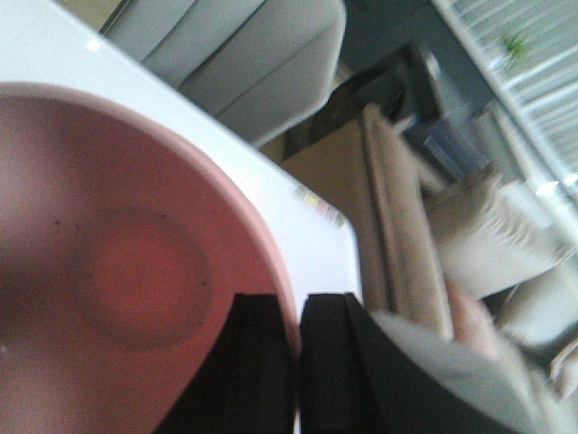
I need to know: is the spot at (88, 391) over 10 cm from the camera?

yes

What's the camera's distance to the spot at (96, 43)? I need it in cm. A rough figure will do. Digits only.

57

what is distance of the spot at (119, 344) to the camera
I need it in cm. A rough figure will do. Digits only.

18

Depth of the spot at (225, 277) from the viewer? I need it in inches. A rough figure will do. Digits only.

7

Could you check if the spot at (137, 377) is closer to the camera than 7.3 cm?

no

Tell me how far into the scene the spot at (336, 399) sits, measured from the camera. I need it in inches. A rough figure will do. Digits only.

3

